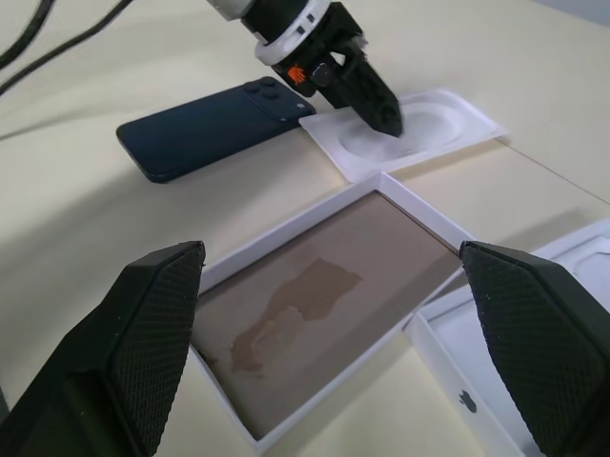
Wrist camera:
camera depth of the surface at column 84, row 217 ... 26.1 centimeters.
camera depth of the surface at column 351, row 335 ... 20.4 centimeters.
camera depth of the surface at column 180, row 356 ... 8.1 centimeters.
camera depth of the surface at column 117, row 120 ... 33.5 centimeters.
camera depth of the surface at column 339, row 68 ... 27.8 centimeters.
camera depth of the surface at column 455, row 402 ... 18.0 centimeters.
